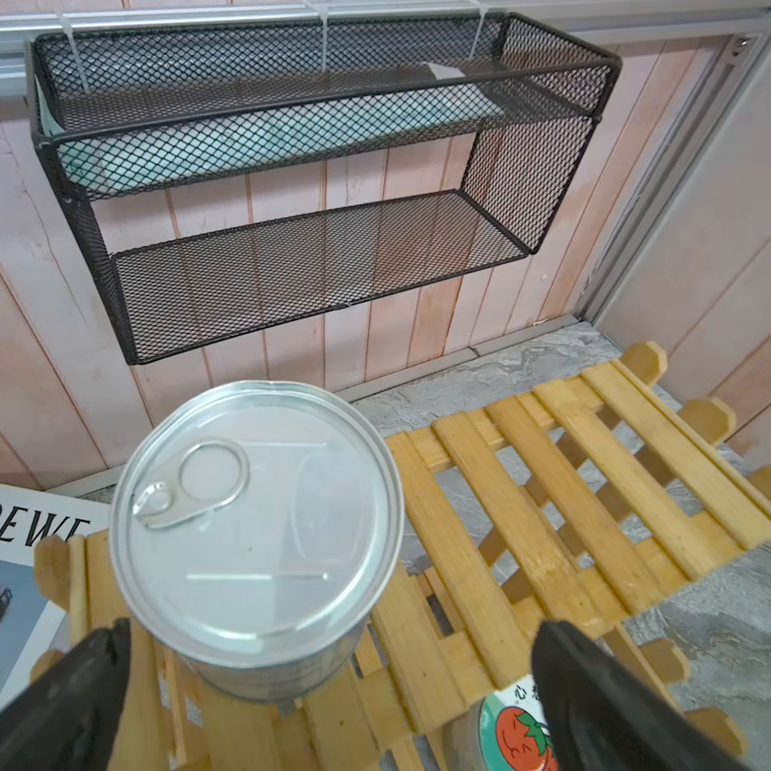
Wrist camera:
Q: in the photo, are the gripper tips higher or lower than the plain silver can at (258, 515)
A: lower
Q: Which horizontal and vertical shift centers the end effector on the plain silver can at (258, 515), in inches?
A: 0.7 inches to the left / 0.5 inches up
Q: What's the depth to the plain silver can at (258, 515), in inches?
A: 4.3 inches
